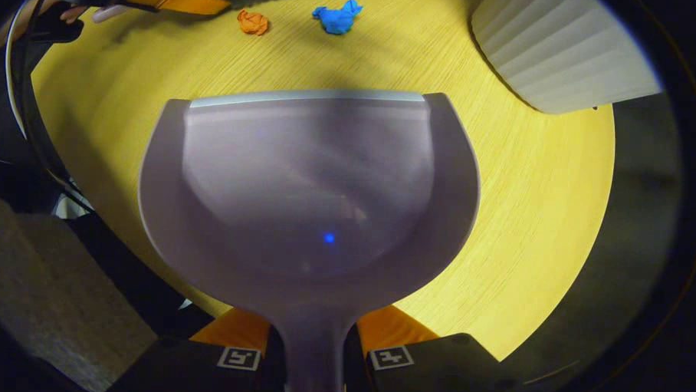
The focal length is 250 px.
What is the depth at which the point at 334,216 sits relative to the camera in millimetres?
166

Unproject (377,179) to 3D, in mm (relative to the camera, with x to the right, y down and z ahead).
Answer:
(21, -13, 172)

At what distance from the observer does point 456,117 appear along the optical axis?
15.5 cm

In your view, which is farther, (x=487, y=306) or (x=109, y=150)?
(x=487, y=306)

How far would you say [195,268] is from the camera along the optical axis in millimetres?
112

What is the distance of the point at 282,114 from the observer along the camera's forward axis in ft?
0.535

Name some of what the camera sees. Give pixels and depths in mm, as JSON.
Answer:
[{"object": "dustpan", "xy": [310, 198], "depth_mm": 167}]

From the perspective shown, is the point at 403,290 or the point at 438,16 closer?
the point at 403,290

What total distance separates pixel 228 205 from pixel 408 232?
12.6cm

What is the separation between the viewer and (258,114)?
16.0 centimetres

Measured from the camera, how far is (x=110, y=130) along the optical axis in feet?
0.569

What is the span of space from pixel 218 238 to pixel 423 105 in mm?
188

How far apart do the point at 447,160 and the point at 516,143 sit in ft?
0.466

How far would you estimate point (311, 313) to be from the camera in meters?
0.106

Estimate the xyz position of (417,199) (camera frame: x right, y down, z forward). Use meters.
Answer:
(0.050, 0.004, 0.171)

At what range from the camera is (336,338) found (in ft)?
0.302

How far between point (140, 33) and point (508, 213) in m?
0.530
